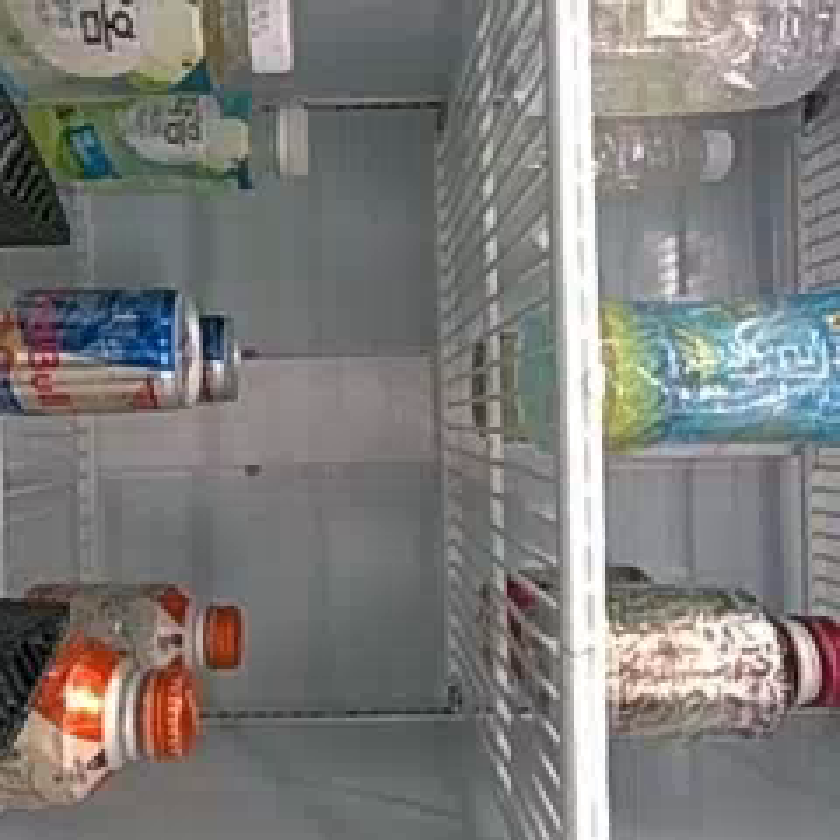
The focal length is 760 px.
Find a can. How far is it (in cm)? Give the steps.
Location: (71, 351)
Opposite edges: (29, 292), (29, 414)
Span in pixels = 414 - 292 = 122 px
True span ~ 5.0 cm
Distance = focal length * true span / span in pixels = 760 * 5.0 / 122 = 31.1 cm
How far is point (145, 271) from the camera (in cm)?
59.9
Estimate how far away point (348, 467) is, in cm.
59.4
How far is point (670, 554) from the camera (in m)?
0.604
